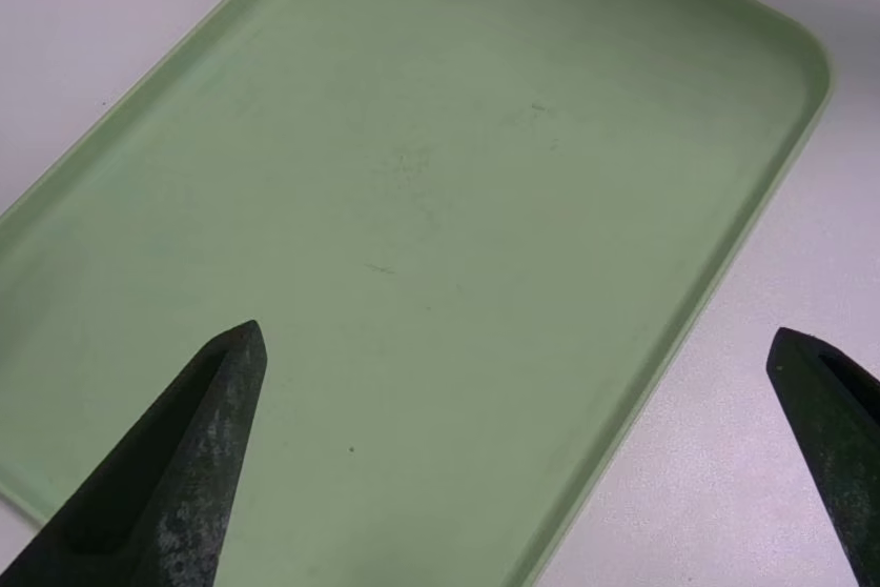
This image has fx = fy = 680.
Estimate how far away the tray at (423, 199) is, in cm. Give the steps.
Actual size ≈ 27.1 cm
Opposite edges: (114, 107), (629, 426)
Size in pixels = sqrt((629 - 114)^2 + (426 - 107)^2) = 606 px
Distance from the camera = focal length * actual size / size in pixels = 680 * 27.1 / 606 = 30.4 cm
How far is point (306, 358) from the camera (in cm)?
28.3
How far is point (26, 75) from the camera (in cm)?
32.6
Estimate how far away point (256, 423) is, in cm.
27.4
